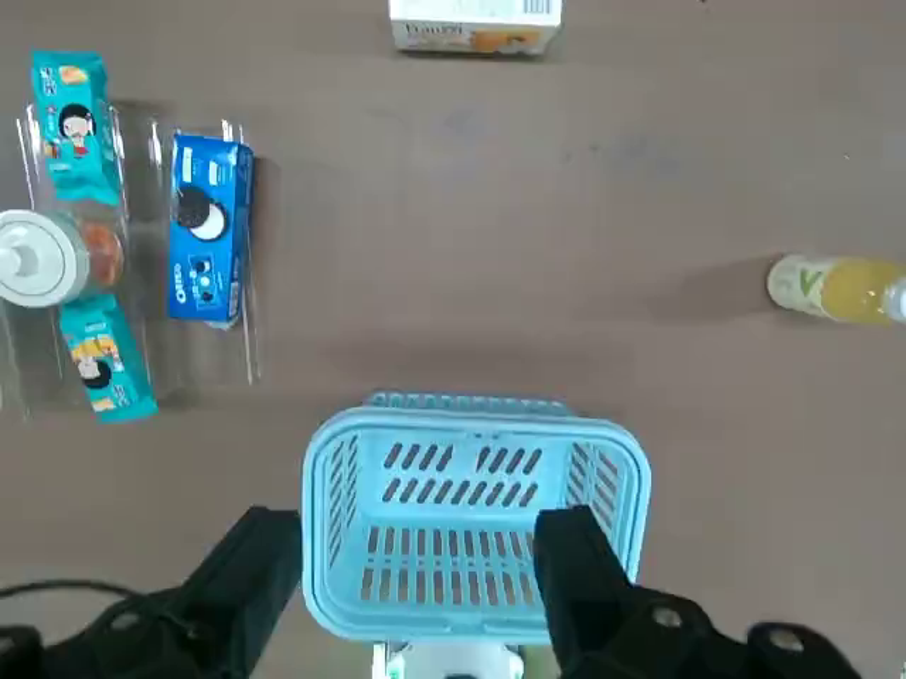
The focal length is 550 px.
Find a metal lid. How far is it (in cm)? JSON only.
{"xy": [41, 260], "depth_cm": 44.1}
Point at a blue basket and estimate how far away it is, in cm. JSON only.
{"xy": [474, 526], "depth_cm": 70.1}
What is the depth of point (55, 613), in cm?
70.3
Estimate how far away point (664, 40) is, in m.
0.592
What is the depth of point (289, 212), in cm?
61.1
